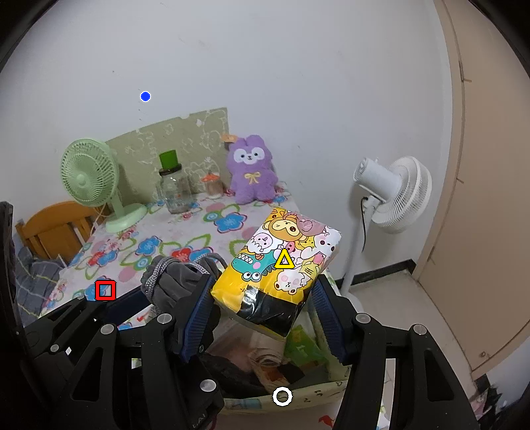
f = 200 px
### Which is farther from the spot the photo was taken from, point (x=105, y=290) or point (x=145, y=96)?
point (x=145, y=96)

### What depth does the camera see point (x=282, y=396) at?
110 mm

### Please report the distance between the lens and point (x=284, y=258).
112 mm

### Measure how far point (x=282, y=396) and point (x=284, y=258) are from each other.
105 mm

